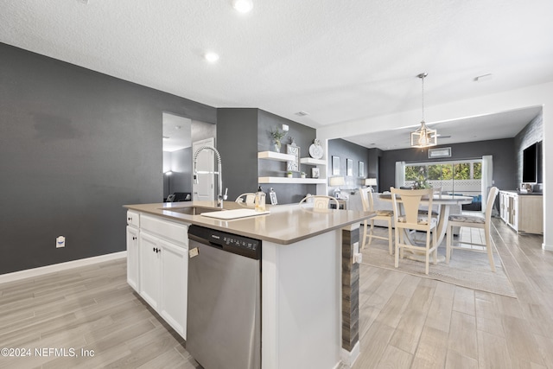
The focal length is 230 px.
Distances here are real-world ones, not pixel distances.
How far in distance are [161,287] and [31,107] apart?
2830mm

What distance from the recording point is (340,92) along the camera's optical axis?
4.05 m

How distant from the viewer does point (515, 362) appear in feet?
4.56

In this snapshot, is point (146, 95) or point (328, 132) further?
point (328, 132)

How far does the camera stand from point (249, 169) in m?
4.79

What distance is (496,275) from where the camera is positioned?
8.71 feet

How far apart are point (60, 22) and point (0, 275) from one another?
2.75 m

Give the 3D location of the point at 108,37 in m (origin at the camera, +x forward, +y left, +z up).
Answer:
(2.48, 1.81, 1.58)

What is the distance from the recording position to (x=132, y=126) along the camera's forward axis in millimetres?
3559

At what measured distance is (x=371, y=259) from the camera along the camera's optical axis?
325 cm

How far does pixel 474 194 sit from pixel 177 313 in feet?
38.6

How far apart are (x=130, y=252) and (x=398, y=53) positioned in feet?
12.2

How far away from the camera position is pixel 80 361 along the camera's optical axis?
1.42 metres

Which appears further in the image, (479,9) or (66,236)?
(66,236)

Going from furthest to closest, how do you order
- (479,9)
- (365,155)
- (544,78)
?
(365,155)
(544,78)
(479,9)

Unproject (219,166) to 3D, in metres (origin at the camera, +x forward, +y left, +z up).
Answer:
(2.10, 0.52, 0.17)

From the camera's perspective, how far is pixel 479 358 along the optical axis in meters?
1.43

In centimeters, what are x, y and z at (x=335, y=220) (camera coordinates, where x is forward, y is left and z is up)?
(138, -36, -22)

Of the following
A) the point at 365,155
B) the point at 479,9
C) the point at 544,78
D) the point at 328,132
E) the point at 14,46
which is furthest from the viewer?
the point at 365,155

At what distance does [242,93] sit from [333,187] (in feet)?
14.4

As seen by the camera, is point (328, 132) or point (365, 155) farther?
point (365, 155)

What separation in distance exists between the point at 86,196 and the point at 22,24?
6.34 ft

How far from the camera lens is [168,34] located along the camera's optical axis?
8.03 feet
